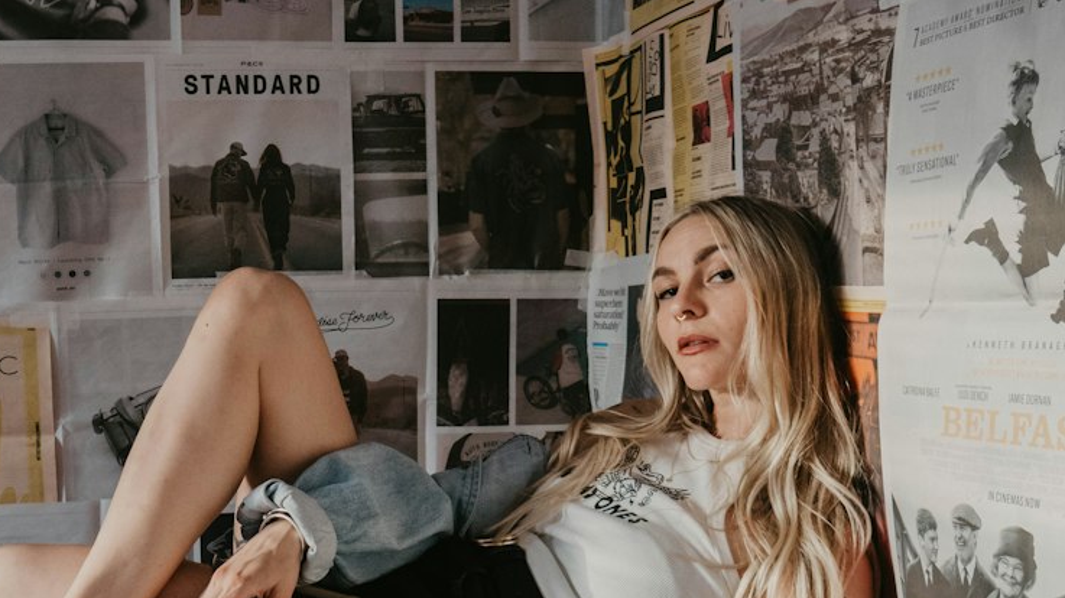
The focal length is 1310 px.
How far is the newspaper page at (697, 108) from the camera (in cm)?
150.8
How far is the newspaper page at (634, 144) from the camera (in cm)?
172.1
